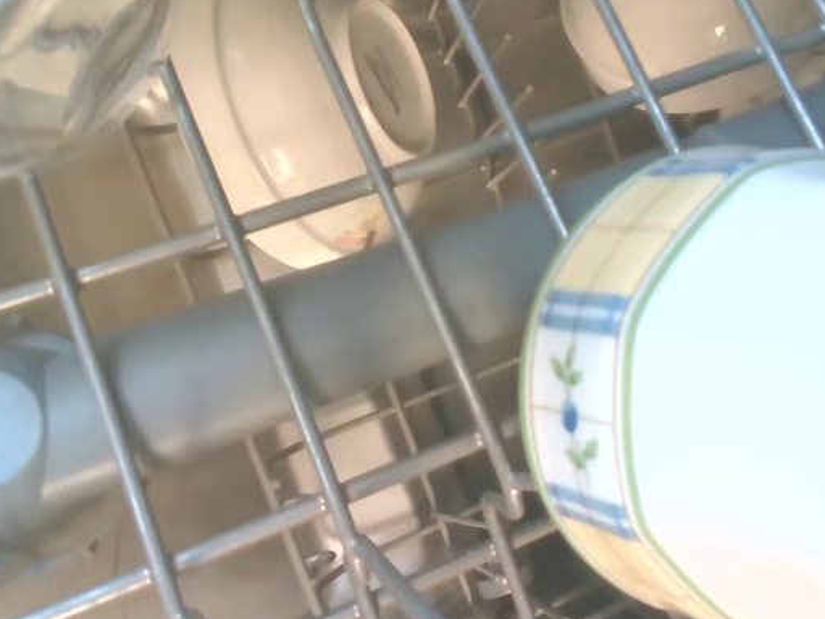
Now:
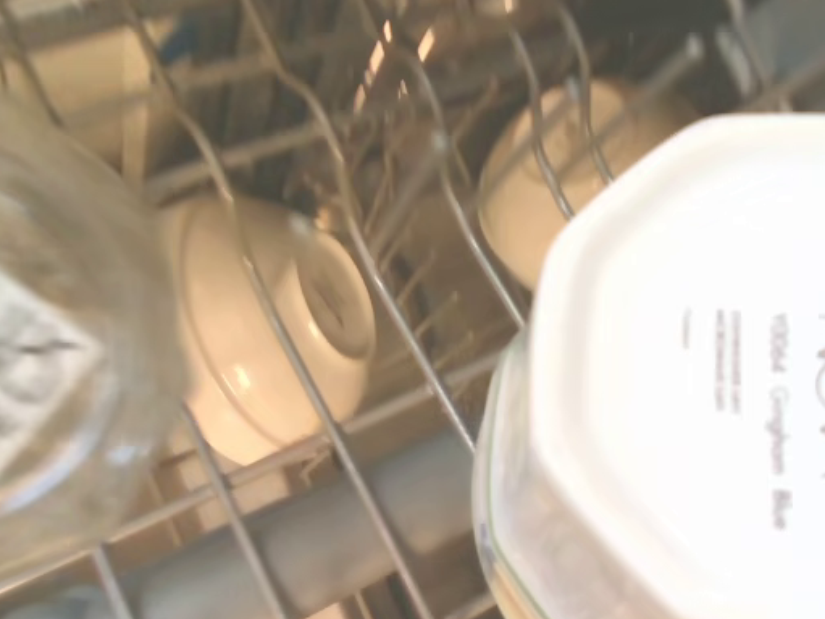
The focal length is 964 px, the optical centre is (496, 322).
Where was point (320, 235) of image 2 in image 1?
[378, 3]
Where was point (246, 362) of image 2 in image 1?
[287, 146]
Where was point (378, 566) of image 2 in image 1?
[425, 353]
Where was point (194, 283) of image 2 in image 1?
[232, 43]
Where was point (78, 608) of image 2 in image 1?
[38, 361]
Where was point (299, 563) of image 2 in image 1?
[323, 336]
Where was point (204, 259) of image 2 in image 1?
[244, 15]
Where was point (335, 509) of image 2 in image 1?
[373, 276]
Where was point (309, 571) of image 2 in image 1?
[335, 347]
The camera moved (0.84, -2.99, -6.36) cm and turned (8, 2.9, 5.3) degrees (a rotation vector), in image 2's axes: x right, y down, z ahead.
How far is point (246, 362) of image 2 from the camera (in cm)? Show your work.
Match in image 1: (287, 146)
Lens distortion: small
With the camera's turn undone = (287, 146) rotated by (-8, -2.9, -5.3) degrees = (229, 303)
Parallax in y = 303 - 362 = -59 px
Pixels from centre = 303 - 322 = -19 px
Depth = (focal length * move down - pixels from centre * move ahead) / parallax = (964 * (-2.99) - (-19) * (-6.36)) / (-59) = (-2882.36 - 120.84) / (-59) = -3003.2 / (-59) = 50.9 cm
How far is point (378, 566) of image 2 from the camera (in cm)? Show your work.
Match in image 1: (425, 353)
Lens distortion: small
With the camera's turn undone = (425, 353) rotated by (-8, -2.9, -5.3) degrees = (384, 498)
Parallax in y = 498 - 566 = -68 px
Pixels from centre = 498 - 322 = 176 px
Depth = (focal length * move down - pixels from centre * move ahead) / parallax = (964 * (-2.99) - 176 * (-6.36)) / (-68) = (-2882.36 - (-1119.36)) / (-68) = -1763 / (-68) = 25.9 cm
